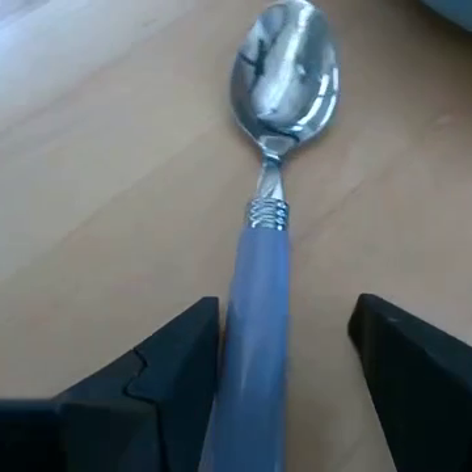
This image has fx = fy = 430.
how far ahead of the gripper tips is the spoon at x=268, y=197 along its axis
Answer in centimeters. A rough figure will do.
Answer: 2 cm
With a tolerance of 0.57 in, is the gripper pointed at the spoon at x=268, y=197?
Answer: No
